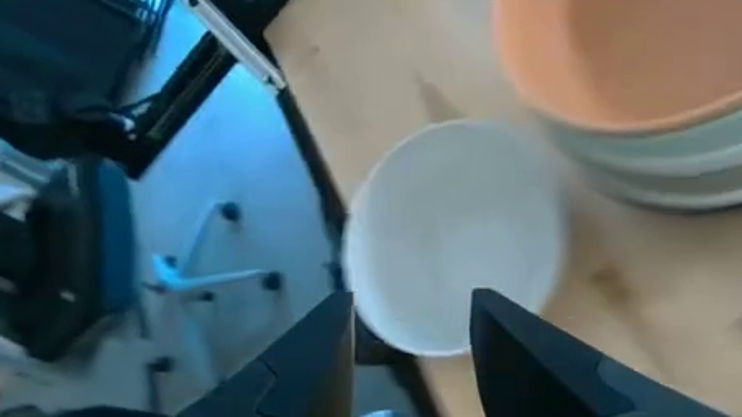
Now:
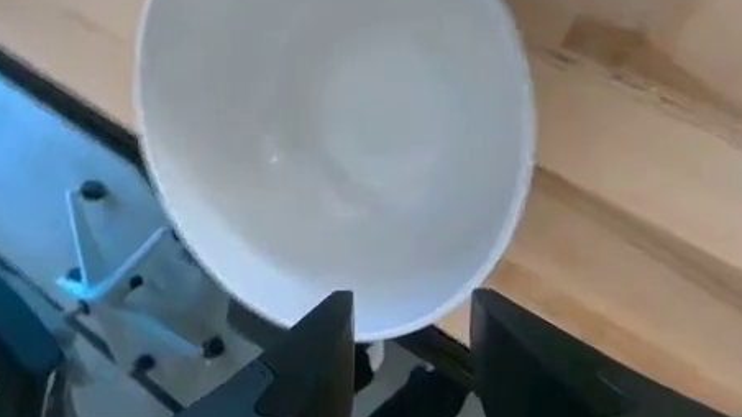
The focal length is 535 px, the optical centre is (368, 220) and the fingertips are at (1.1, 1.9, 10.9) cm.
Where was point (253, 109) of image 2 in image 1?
[418, 221]
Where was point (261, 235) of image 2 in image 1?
[382, 274]
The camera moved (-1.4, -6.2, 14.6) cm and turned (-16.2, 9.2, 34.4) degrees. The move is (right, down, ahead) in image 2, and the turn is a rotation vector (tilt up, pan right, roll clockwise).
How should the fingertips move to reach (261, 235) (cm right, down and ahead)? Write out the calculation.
In image 1: (382, 274)
Lens distortion: small
Corrected for the turn = (382, 274) rotated by (16.2, -9.2, -34.4) degrees = (284, 138)
Disparity in y = 138 - 235 = -97 px
Pixels from centre = 138 - 220 = -82 px
Depth = (focal length * move down - pixels from centre * move ahead) / disparity = (535 * (-6.2) - (-82) * 14.6) / (-97) = (-3317 - (-1197.2)) / (-97) = -2119.8 / (-97) = 21.9 cm
Right of the camera = (x - centre x) * depth / focal length = (261 - 368) * 21.9 / 535 = -4.4 cm
Down from the camera = (y - centre y) * depth / focal length = (235 - 220) * 21.9 / 535 = 0.6 cm
From the fingertips = (right, down, depth) - fingertips = (-4.4, 0.6, 21.9) - (1.1, 1.9, 10.9) = (-5.5, -1.3, 11.0) cm
Between the fingers? no
